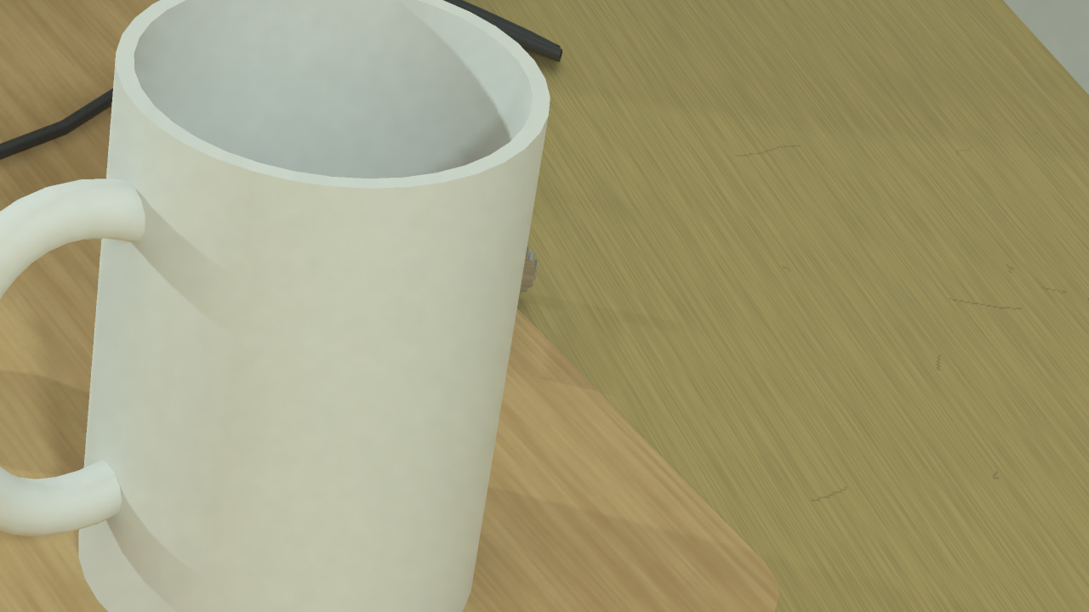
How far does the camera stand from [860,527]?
619mm

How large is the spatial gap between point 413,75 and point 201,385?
0.249 ft

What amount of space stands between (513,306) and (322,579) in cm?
5.7

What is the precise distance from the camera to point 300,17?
0.562 meters

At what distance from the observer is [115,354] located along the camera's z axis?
1.769 feet

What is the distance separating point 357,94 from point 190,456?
78 millimetres

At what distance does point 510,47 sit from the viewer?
0.548 m

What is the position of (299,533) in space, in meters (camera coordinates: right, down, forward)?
(-0.042, 0.039, 0.538)

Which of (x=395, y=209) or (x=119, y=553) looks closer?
(x=395, y=209)

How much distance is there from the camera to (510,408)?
2.087 feet

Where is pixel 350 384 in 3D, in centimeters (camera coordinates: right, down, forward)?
(-3.2, 1.3, 52.2)

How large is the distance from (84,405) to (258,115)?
0.263 feet

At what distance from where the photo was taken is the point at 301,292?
511mm

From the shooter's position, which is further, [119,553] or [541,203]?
[541,203]

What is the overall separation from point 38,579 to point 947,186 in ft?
0.864

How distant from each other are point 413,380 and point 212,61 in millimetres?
74

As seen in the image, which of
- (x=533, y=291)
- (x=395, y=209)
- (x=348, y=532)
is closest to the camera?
(x=395, y=209)

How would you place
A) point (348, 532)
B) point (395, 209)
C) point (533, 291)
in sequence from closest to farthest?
point (395, 209) < point (348, 532) < point (533, 291)

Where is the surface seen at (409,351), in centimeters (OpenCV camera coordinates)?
(-2.2, 0.8, 52.3)

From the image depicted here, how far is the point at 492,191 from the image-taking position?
1.692ft

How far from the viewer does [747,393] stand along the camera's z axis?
0.654m

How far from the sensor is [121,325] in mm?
534
